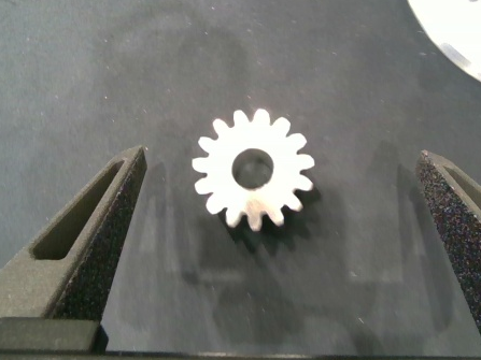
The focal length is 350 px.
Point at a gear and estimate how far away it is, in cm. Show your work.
Pixel: (253, 143)
Edges: (253, 117), (253, 229)
Size in the image = 229 - 117 = 112 px
True size ≈ 3.9 cm
Depth = focal length * true size / size in the image = 350 * 3.9 / 112 = 12.2 cm
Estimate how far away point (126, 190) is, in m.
0.109
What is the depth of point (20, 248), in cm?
14.6
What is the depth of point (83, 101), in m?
0.153
